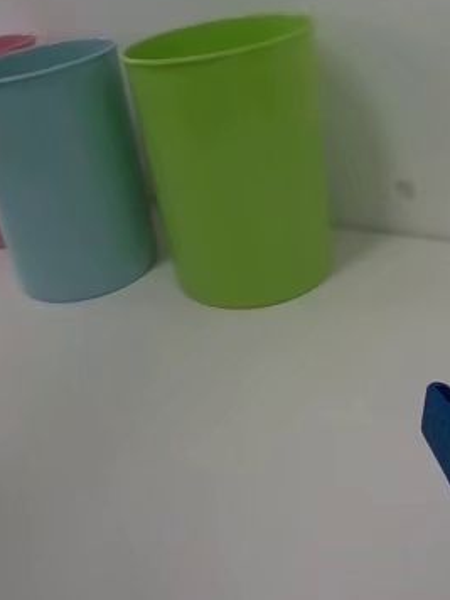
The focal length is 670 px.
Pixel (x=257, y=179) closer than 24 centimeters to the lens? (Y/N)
N

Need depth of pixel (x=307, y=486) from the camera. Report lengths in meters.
0.405 meters

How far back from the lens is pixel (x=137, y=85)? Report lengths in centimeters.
48.1 centimeters

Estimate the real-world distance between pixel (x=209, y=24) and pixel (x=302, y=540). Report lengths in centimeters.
42.2 centimeters

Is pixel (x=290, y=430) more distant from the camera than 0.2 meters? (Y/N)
Y

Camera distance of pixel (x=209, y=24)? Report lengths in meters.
0.566 meters

